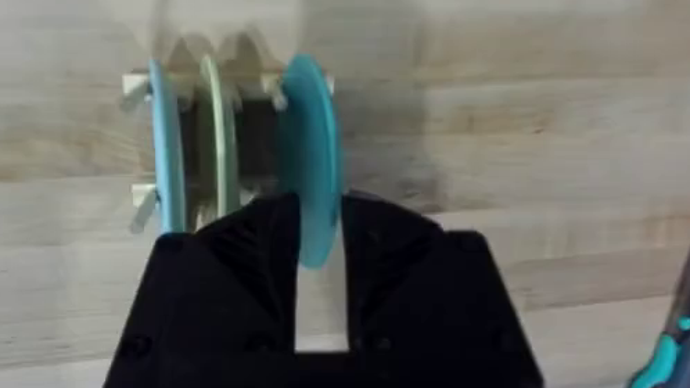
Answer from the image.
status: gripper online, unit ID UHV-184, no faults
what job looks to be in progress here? It looks like a plate is being put into or taken out of a rack.
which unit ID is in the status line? The unit ID is UHV-184.
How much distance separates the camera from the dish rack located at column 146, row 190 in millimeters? Somewhere near 316 millimetres.
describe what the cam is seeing A dark two-fingered gripper is over a wood-grain surface with three plates standing on edge in front of it, the rightmost one teal and between the fingers.
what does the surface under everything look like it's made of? It looks like wood, or a wood-look laminate.
